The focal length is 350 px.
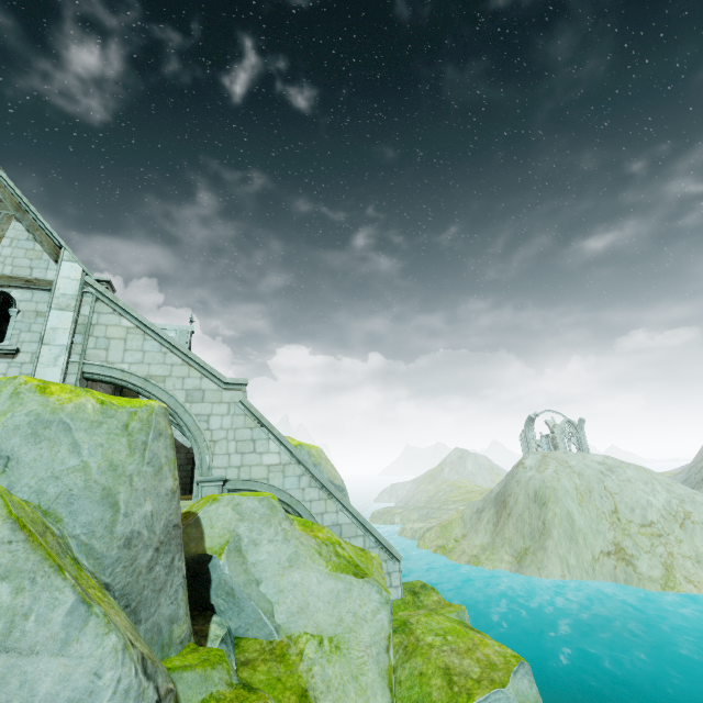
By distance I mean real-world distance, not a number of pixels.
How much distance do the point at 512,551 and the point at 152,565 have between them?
31882 millimetres

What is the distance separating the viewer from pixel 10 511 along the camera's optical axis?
3.07 m

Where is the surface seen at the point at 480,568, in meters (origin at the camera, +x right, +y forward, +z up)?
(10.61, 28.91, -17.84)

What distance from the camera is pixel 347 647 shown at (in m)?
6.98

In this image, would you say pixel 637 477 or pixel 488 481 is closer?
pixel 637 477

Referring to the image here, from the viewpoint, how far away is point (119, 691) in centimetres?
303

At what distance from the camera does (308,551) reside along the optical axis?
8.22 meters

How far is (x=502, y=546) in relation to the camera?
97.0 feet

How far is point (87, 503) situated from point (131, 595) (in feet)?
4.14

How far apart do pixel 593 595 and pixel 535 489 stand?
7.60m

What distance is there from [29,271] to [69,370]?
331 cm

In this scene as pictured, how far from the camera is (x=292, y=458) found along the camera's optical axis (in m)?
11.1

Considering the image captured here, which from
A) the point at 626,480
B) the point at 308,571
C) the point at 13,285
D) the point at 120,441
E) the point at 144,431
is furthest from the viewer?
the point at 626,480

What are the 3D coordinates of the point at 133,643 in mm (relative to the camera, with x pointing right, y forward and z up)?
(-2049, 3303, -2740)

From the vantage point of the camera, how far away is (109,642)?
3092mm

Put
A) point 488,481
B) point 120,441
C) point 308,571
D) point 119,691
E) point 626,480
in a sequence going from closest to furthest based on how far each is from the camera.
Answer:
1. point 119,691
2. point 120,441
3. point 308,571
4. point 626,480
5. point 488,481

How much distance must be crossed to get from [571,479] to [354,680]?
2864 cm

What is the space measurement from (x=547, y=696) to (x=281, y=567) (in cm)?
2172

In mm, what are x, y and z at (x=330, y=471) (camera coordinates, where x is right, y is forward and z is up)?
(-942, 15461, -5291)

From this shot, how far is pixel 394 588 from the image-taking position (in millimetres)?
10938

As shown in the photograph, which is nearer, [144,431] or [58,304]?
[144,431]

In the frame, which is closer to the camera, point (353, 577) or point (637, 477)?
point (353, 577)

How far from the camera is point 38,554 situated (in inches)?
120
